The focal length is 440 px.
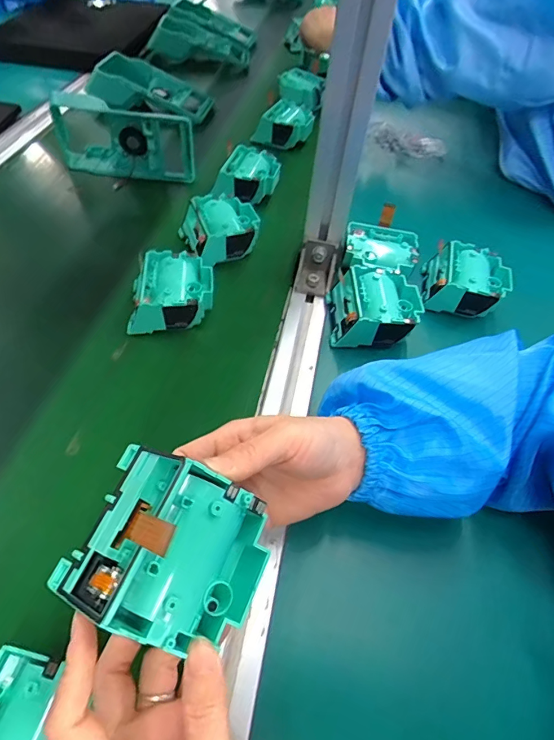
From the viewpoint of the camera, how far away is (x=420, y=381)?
299 millimetres

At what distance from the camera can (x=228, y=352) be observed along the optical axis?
444 mm

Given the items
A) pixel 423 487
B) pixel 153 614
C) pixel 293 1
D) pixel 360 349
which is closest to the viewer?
pixel 153 614

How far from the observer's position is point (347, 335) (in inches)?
15.75

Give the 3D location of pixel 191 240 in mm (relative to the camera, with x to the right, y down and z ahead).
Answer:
(-95, -143, 489)

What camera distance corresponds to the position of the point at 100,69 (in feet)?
2.214

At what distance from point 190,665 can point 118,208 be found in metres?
0.482

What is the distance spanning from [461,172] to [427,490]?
0.576 m

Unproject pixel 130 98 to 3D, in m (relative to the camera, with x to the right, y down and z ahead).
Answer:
(-0.229, -0.425, 0.690)

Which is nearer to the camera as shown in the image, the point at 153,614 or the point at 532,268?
the point at 153,614

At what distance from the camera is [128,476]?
0.214m

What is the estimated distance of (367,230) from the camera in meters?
0.467

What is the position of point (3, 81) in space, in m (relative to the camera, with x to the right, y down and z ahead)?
(-0.468, -0.493, 0.753)

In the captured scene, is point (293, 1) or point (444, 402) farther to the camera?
point (293, 1)

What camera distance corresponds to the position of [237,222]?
1.564ft

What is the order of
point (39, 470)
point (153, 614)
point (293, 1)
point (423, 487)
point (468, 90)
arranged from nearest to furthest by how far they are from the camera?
point (153, 614)
point (423, 487)
point (39, 470)
point (468, 90)
point (293, 1)

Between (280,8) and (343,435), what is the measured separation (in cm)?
144.2

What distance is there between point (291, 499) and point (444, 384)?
0.425ft

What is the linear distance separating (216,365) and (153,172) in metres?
0.313

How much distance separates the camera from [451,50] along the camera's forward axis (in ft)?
1.763

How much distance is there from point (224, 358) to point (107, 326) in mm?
118

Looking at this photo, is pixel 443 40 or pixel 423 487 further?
pixel 443 40

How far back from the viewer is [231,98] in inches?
36.72
